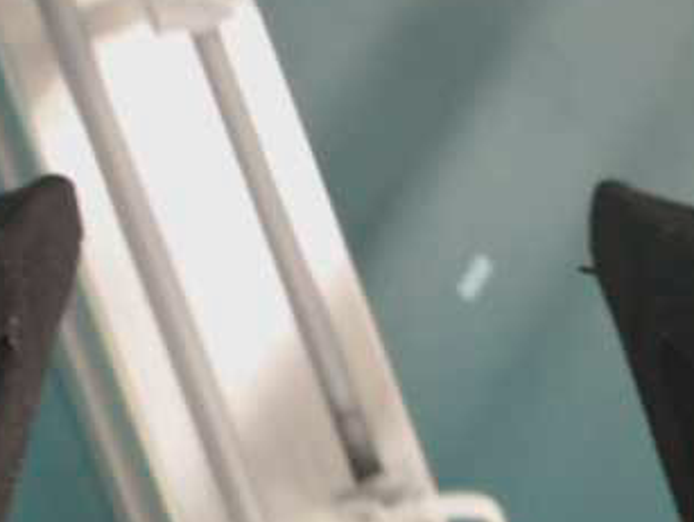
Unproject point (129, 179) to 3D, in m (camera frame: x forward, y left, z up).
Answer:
(0.290, 0.044, 0.016)

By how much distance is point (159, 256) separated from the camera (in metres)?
0.29

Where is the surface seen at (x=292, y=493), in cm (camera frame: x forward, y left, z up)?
(30.0, 1.1, -4.7)

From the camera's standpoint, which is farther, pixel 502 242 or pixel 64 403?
pixel 502 242

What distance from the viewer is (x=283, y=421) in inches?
11.85

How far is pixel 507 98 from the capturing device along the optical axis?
38.0cm

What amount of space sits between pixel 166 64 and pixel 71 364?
0.07m

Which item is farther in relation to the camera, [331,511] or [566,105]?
[566,105]

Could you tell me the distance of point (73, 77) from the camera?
286 mm

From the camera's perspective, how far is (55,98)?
283 millimetres

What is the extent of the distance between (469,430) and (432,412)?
1.2 centimetres

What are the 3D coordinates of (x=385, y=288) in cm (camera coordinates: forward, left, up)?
(35.2, -0.9, -0.7)

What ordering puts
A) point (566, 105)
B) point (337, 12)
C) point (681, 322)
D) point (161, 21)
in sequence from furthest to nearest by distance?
point (566, 105)
point (337, 12)
point (161, 21)
point (681, 322)

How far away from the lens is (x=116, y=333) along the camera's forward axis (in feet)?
0.93

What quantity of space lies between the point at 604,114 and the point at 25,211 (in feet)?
0.90

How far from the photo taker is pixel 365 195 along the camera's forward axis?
0.35m

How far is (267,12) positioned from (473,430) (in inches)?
4.51

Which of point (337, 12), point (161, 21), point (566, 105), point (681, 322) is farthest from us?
point (566, 105)

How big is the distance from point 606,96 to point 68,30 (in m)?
0.17

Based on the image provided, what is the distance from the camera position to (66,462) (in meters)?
0.30

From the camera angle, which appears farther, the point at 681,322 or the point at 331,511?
the point at 331,511

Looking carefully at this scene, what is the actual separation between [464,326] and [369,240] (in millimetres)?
34

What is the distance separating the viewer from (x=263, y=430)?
0.979 feet
